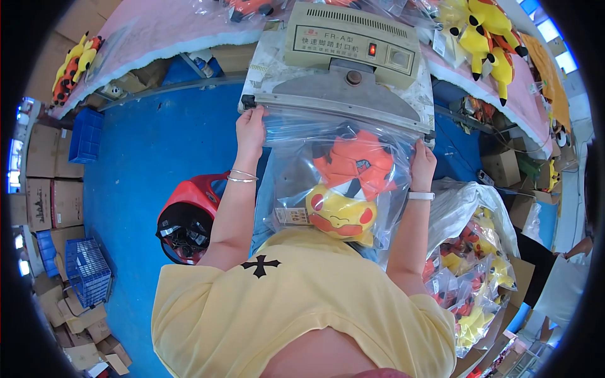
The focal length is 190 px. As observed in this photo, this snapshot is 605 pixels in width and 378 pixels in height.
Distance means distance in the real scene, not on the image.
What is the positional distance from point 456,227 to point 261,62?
2.777 ft

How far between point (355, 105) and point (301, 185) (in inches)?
7.60

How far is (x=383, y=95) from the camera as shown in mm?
345

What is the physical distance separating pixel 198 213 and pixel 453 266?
116.1cm

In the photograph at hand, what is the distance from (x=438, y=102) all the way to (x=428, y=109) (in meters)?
1.083

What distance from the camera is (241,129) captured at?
1.179 ft

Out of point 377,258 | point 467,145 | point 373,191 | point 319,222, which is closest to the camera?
point 373,191

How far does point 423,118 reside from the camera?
0.399 m

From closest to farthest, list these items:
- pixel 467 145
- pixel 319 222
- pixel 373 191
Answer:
pixel 373 191
pixel 319 222
pixel 467 145

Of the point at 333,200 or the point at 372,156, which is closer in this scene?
the point at 372,156

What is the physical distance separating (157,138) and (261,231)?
117.2 cm

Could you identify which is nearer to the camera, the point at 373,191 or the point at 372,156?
the point at 372,156

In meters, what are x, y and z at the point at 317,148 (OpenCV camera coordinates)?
(0.028, -0.080, 0.402)

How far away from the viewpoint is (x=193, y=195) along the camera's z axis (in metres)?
0.622

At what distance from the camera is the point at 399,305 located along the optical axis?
197 millimetres

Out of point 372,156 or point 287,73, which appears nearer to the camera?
point 372,156

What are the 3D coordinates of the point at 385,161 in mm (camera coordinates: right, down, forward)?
(158, -50, 350)

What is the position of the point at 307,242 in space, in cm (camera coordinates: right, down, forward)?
(0.8, 12.7, 42.8)

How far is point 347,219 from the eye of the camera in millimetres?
399

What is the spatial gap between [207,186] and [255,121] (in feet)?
1.511

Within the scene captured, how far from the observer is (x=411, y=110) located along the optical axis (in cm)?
34.4

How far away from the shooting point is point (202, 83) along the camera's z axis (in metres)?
1.024

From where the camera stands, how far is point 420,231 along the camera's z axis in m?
0.342
